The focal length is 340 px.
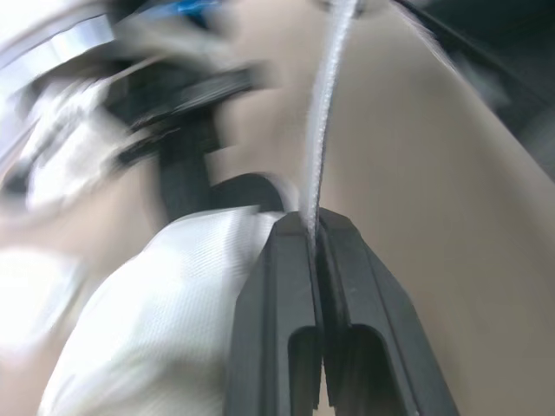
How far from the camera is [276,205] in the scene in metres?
0.175

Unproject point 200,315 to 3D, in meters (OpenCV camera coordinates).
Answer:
(-0.018, 0.025, 0.079)

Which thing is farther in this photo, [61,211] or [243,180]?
[61,211]

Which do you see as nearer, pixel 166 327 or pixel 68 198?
pixel 166 327

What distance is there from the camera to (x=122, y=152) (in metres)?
0.185

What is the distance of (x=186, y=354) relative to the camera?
72mm

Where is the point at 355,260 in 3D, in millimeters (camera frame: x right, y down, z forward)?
(15, 11, 69)

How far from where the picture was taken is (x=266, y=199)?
17.7 cm

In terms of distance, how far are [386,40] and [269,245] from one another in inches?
10.84

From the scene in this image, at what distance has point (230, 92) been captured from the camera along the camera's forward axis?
16.5 centimetres

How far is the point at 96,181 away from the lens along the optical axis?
1.098 ft

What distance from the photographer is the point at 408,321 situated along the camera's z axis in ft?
0.198

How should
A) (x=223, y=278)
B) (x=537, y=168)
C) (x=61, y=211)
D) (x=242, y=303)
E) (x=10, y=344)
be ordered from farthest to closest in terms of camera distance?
(x=61, y=211) → (x=10, y=344) → (x=537, y=168) → (x=223, y=278) → (x=242, y=303)

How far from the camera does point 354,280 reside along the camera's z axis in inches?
2.54

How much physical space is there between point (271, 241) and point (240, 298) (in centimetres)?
1.5

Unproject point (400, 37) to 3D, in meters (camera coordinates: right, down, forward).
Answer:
(0.099, -0.140, 0.282)

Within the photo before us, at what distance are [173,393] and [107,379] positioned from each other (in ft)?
0.053

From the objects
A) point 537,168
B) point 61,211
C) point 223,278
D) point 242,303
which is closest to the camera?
point 242,303

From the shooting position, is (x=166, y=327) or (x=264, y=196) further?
(x=264, y=196)

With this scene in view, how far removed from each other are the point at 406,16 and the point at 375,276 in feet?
1.022

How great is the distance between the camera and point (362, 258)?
0.069 metres
